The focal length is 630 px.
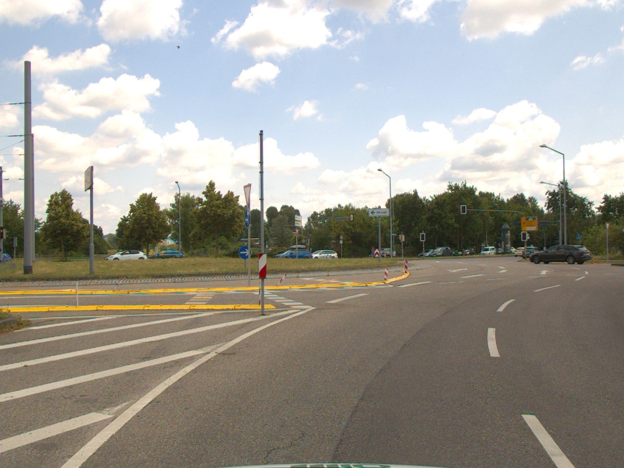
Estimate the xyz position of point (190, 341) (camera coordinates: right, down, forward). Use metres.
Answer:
(-1.90, 1.59, 9.78)

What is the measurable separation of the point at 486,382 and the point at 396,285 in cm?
1440

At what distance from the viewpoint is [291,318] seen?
1269 centimetres

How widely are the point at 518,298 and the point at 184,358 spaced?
38.3ft

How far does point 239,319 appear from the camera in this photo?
495 inches

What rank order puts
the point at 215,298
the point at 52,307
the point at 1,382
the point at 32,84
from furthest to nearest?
the point at 32,84, the point at 215,298, the point at 52,307, the point at 1,382

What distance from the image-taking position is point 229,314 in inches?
522

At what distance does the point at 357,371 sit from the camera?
7687 millimetres

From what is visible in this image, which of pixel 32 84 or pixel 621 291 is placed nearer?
pixel 621 291

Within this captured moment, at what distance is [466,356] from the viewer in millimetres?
8720

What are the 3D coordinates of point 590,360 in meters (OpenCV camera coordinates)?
(3.79, 1.64, 8.63)

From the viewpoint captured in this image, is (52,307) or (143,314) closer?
(143,314)

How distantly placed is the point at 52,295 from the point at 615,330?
47.0ft

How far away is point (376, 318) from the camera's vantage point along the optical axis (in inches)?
504

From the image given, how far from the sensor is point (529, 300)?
16726 mm

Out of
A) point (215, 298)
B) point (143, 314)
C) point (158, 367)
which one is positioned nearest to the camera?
point (158, 367)

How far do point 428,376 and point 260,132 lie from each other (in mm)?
6996

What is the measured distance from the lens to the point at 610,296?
17837 mm

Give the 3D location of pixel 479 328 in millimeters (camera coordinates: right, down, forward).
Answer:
(3038, 1637, 11443)

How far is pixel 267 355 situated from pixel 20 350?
137 inches

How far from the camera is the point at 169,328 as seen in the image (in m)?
11.0

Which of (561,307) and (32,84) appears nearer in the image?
(561,307)

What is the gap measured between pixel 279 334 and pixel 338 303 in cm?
533
